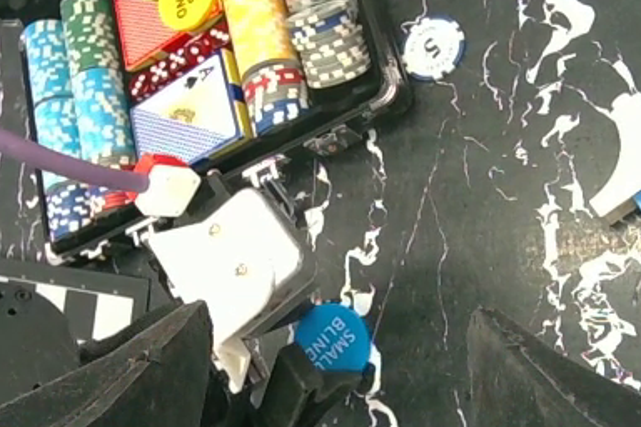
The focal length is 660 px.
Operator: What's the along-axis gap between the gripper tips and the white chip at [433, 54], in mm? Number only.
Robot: 249
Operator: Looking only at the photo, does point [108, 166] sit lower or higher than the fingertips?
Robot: higher
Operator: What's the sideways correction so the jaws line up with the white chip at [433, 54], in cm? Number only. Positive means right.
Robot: +5.4
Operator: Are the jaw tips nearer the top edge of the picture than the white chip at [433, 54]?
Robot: no
